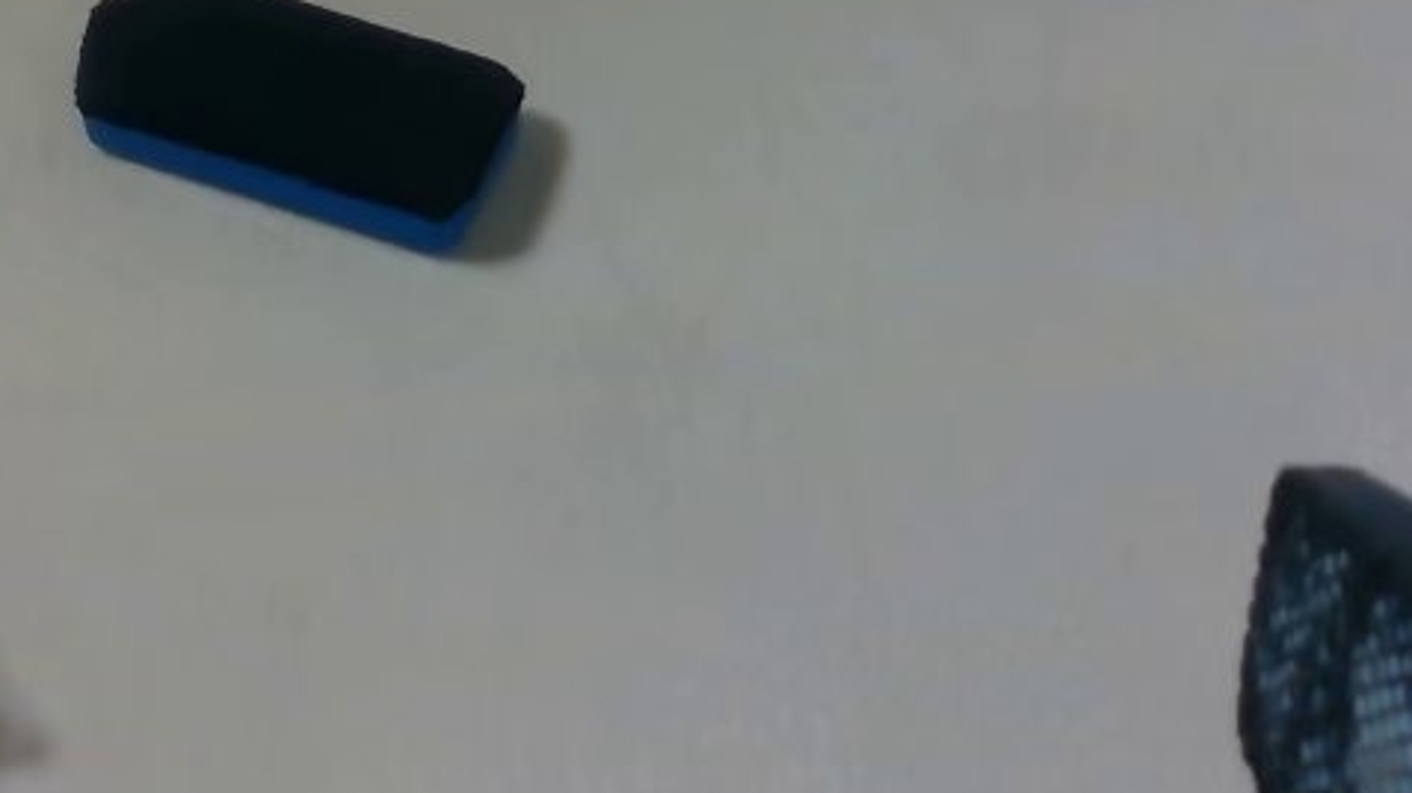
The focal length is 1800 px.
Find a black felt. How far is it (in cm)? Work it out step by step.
Pixel: (196, 60)
Opposite edges: (90, 27), (493, 149)
Size in the image = sqrt((493 - 90)^2 + (149 - 27)^2) = 421 px
True size: about 11.6 cm
Depth = focal length * true size / size in the image = 1800 * 11.6 / 421 = 49.6 cm
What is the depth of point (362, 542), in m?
0.420
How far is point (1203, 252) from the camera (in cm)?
48.1
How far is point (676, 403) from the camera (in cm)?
44.7
